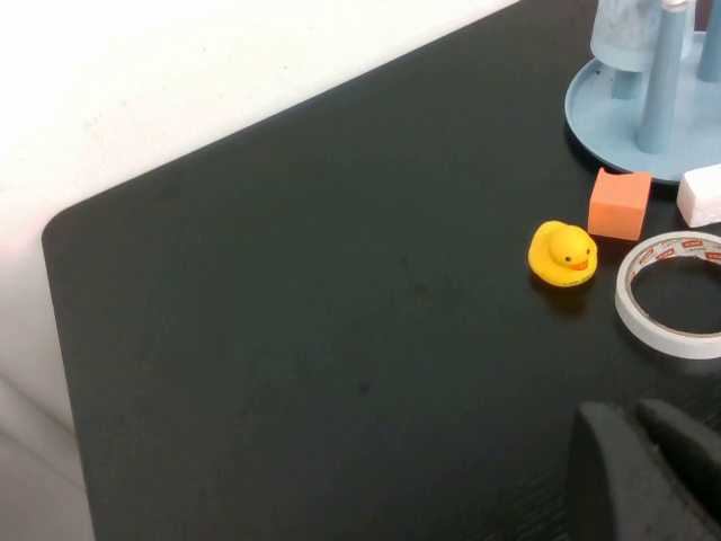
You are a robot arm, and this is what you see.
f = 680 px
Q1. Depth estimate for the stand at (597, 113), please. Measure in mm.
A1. 592 millimetres.

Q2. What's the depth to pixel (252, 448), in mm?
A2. 457 millimetres.

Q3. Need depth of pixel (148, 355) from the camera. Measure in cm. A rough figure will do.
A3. 52 centimetres.

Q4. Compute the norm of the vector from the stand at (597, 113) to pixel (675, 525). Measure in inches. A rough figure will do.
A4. 22 inches.

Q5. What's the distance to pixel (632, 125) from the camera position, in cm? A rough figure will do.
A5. 58 centimetres.

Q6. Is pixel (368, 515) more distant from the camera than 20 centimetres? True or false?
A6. True.

